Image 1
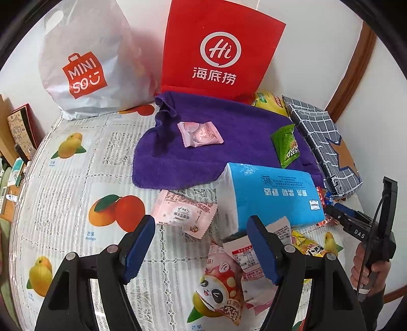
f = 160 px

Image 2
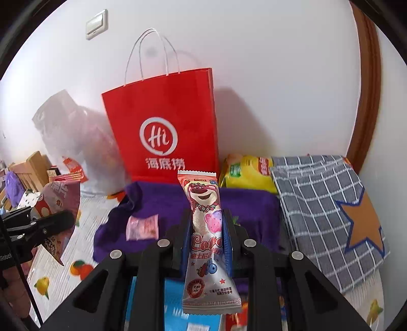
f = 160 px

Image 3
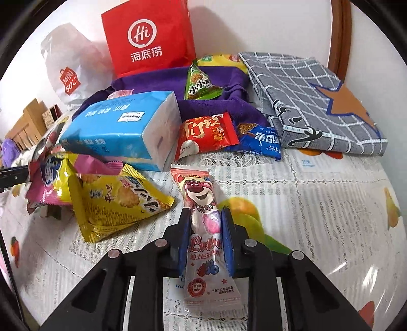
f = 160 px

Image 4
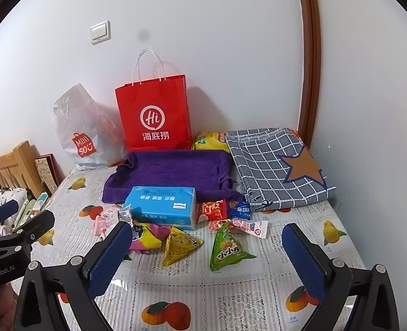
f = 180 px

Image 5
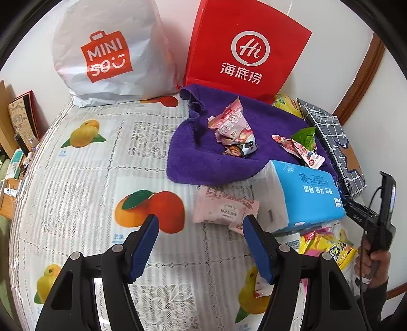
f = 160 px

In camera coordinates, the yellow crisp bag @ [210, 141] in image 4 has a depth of 62cm.
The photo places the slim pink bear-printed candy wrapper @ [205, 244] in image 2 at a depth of 10cm.
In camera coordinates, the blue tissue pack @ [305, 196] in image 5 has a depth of 16cm.
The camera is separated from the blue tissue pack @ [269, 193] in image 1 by 17cm.
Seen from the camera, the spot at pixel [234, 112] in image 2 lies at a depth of 37cm.
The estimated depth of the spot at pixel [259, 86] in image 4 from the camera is 61cm.
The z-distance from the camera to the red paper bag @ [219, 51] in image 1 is 24cm.
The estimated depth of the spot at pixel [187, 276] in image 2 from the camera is 8cm.
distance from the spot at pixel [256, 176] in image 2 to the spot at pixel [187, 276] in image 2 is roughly 31cm
